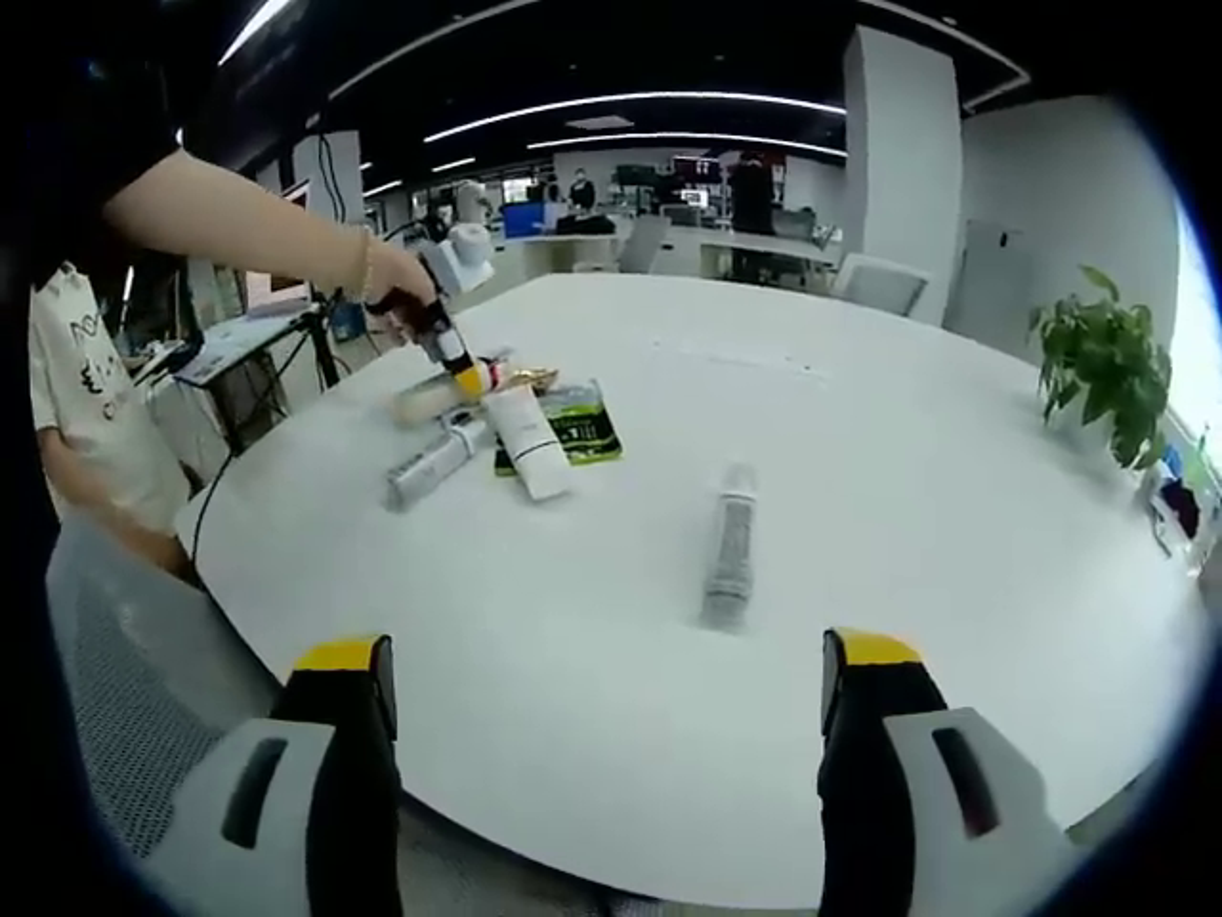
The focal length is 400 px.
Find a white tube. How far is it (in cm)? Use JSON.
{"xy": [531, 449], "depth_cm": 33.2}
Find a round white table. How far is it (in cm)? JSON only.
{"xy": [917, 476], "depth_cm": 32.3}
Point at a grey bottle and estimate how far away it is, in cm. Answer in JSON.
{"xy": [726, 545], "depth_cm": 24.1}
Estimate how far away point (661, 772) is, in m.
0.154
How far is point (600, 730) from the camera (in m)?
0.176
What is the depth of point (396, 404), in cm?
42.3
